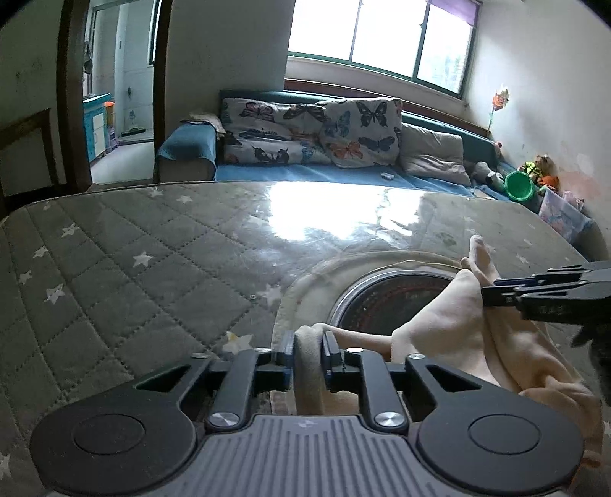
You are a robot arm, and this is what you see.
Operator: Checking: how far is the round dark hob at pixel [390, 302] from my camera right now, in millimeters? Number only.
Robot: 256
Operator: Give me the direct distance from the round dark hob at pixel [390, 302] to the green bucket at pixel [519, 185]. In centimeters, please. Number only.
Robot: 226
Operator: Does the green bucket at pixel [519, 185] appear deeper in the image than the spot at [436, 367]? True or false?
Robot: True.
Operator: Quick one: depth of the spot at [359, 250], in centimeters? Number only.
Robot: 31
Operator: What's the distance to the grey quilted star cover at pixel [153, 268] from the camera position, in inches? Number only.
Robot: 10
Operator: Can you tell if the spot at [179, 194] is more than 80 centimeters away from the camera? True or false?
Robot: False.
